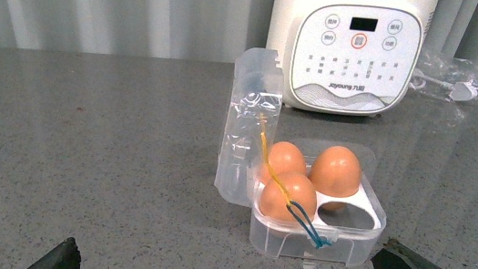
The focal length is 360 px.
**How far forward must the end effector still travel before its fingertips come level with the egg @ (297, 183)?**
Close to 15.7 centimetres.

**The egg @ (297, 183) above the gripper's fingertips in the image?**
Yes.

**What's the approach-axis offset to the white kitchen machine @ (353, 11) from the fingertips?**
Looks like 40.6 centimetres.

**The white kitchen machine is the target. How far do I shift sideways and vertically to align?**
Move 18.7 centimetres to the right and 2.3 centimetres up to align with the white kitchen machine.

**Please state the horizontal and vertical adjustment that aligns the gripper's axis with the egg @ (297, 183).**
The in-plane displacement from the gripper axis to the egg @ (297, 183) amounts to 6.9 centimetres to the right and 7.3 centimetres down.

